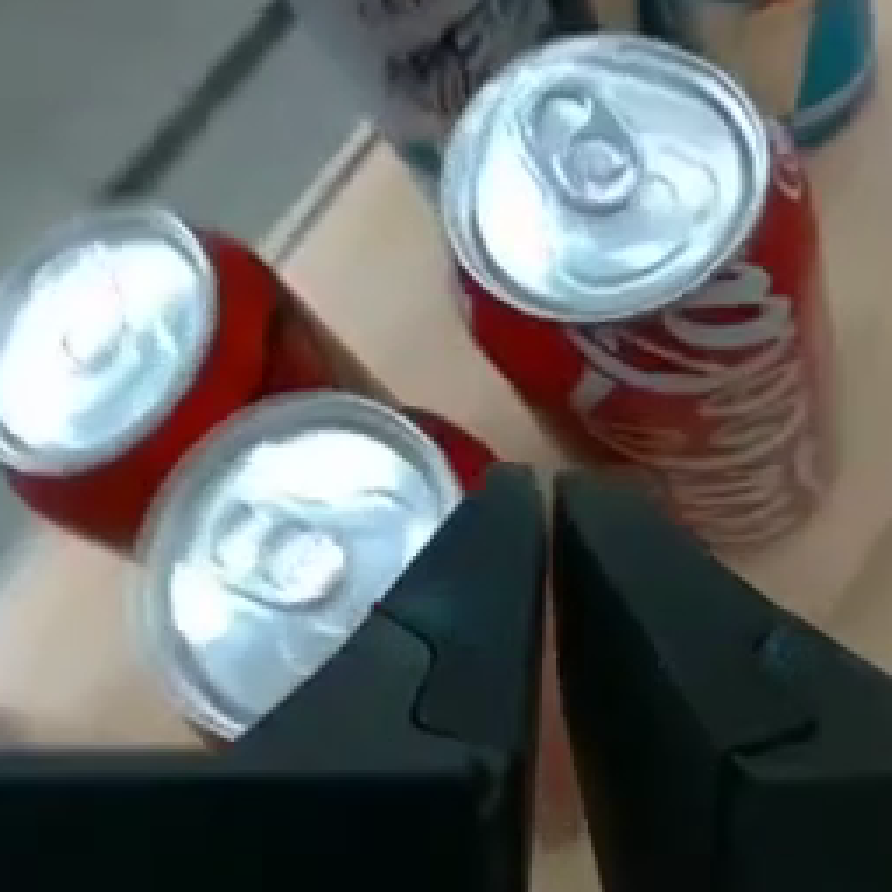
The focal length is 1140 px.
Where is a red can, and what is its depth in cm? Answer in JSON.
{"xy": [138, 330], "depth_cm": 20.3}
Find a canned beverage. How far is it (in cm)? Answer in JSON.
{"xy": [620, 201], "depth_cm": 17.7}
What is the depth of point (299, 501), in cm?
17.4
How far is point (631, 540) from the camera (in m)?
0.087
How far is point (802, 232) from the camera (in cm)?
18.3
